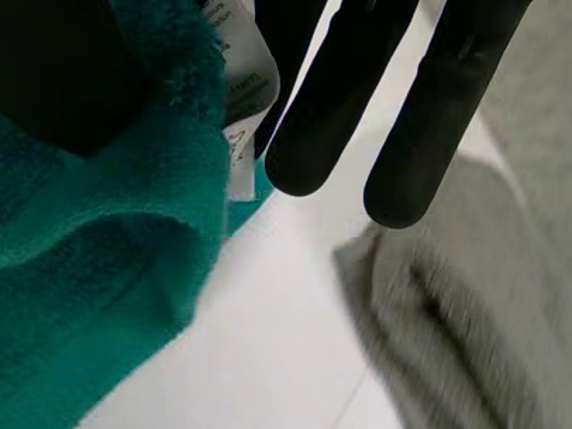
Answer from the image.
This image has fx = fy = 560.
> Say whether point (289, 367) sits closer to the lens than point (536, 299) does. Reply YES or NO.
YES
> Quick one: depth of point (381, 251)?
27.7 cm
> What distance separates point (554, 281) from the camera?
40.1 cm
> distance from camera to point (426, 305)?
27.0 cm
